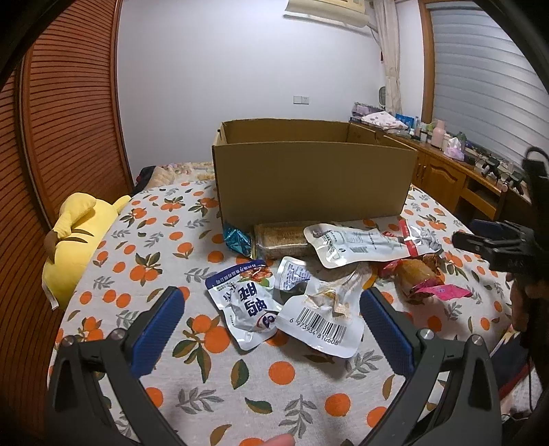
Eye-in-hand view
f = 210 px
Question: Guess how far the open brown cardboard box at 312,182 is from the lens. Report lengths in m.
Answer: 0.258 meters

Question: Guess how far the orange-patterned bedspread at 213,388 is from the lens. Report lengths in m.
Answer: 0.123 meters

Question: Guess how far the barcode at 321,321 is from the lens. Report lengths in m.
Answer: 0.152 meters

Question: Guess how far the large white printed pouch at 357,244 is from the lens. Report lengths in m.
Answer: 0.219 meters

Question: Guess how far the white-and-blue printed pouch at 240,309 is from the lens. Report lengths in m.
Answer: 0.172 meters

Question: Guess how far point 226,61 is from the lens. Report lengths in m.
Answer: 1.495 meters

